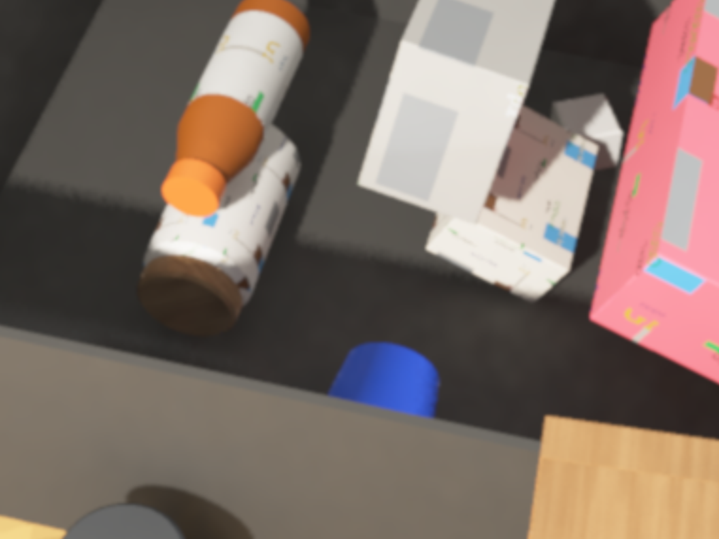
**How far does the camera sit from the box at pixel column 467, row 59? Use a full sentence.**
Seen from the camera, the box at pixel column 467, row 59 lies at a depth of 78.7 centimetres.

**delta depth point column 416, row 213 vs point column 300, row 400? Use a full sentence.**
Along the optical axis, point column 416, row 213 lies beyond point column 300, row 400 by 27.5 centimetres.

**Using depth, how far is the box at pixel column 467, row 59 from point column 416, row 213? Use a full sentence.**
Between the box at pixel column 467, row 59 and point column 416, row 213, the distance is 19.4 centimetres.

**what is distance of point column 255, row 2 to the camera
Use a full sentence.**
Looking through the camera, point column 255, row 2 is about 93.2 centimetres away.

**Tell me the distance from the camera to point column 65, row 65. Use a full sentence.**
Seen from the camera, point column 65, row 65 lies at a depth of 103.8 centimetres.

